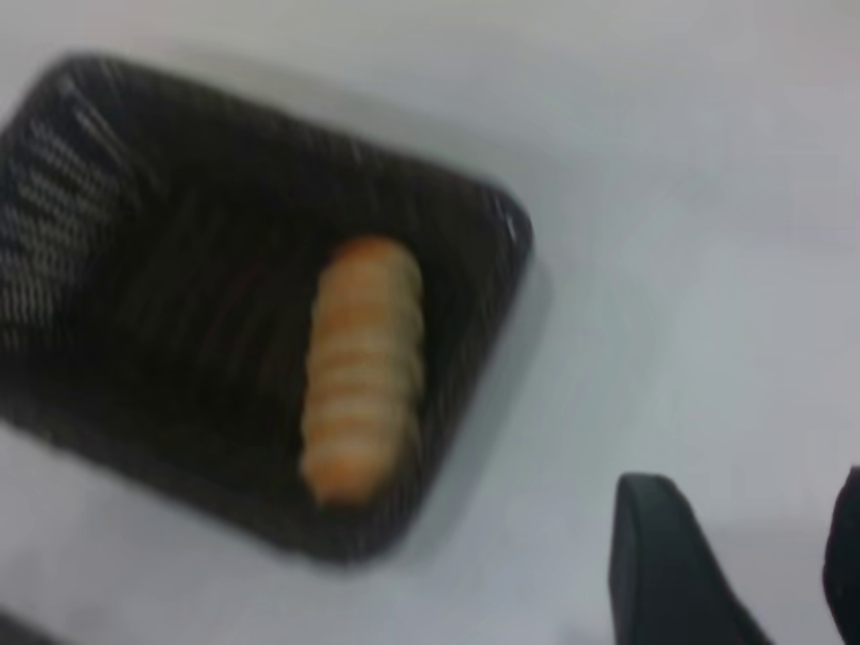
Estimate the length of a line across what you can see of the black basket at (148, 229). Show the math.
Real size ≈ 19.2 cm
Edges: (159, 489), (293, 117)
Size in pixels = √((293 − 159)² + (489 − 117)²) = 395 px
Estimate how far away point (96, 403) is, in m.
0.43
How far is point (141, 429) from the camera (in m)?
0.42
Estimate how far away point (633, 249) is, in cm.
46.8
